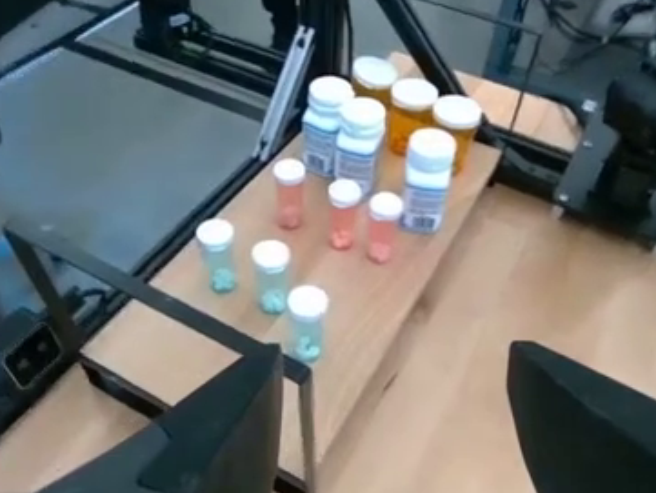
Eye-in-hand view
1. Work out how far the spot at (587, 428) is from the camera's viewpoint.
7.7 cm
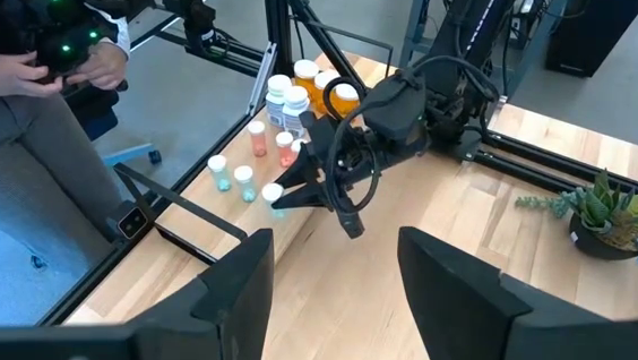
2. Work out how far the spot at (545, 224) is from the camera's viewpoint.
60.3 cm
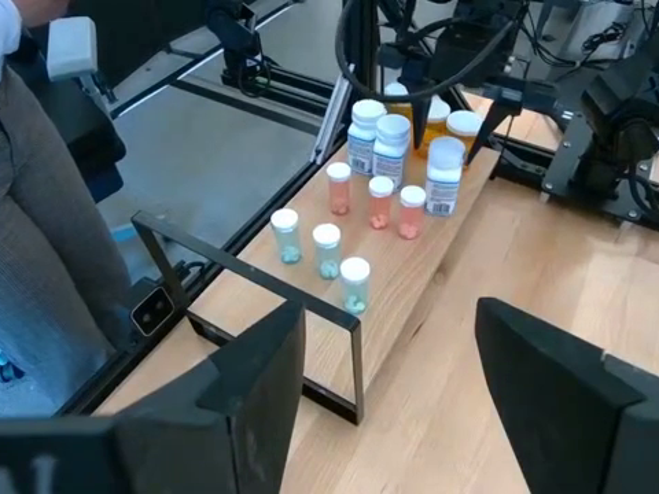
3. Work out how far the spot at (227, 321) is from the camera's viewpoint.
44.4 cm
